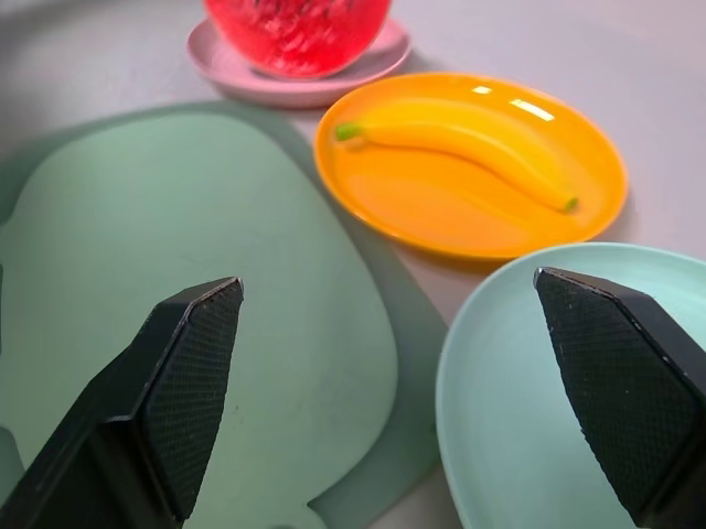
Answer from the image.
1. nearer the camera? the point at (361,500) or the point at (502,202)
The point at (361,500)
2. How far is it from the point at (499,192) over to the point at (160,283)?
About 0.204 meters
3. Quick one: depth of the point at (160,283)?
About 0.222 meters
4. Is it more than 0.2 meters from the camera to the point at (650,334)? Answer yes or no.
No
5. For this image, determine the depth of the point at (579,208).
About 0.255 meters
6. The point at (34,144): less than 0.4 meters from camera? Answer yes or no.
Yes
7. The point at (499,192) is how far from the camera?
About 0.271 meters
